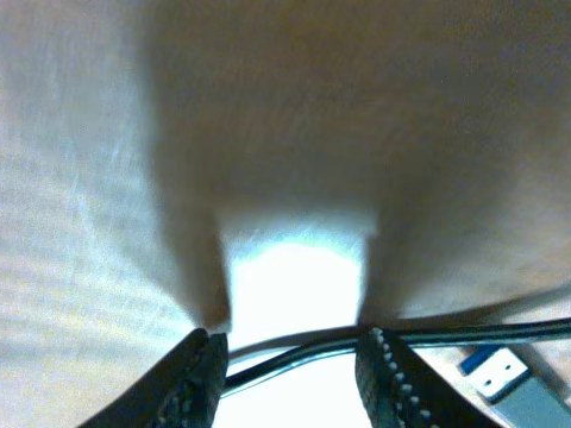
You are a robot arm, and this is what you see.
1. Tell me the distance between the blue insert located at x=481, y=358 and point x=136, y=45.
About 107 millimetres
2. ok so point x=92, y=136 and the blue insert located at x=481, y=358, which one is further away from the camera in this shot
The blue insert located at x=481, y=358
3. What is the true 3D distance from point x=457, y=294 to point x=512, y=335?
About 19 millimetres
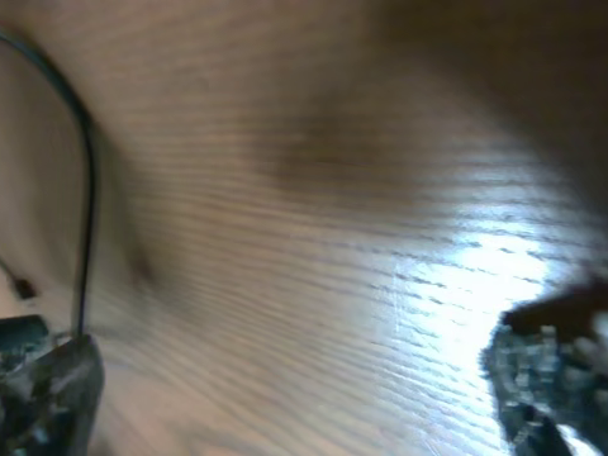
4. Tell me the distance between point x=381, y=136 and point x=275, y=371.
About 98 millimetres
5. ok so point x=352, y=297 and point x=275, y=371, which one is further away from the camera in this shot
Point x=275, y=371
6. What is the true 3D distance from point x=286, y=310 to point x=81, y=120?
About 126 millimetres
